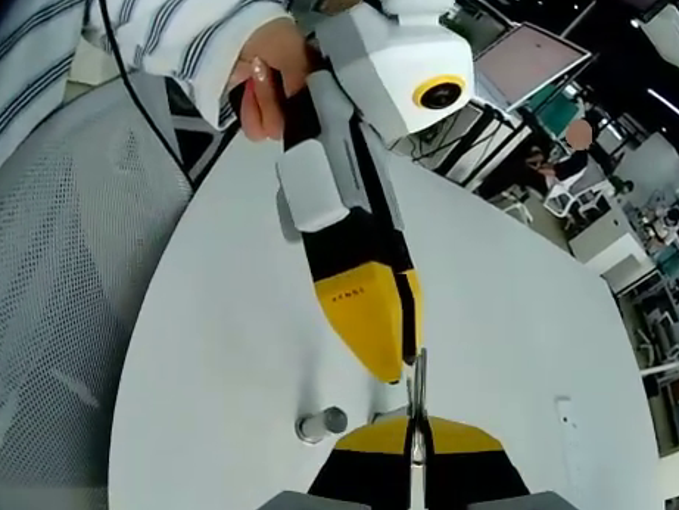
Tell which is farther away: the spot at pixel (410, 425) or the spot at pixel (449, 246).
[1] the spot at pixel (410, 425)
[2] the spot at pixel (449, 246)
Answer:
[2]
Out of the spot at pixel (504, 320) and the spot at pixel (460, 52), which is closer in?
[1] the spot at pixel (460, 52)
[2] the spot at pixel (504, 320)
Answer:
[1]
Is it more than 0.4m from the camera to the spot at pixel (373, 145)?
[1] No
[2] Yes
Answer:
[1]
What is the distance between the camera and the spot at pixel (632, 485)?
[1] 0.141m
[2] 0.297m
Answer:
[2]
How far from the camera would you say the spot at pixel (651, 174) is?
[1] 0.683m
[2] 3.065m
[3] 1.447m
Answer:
[2]
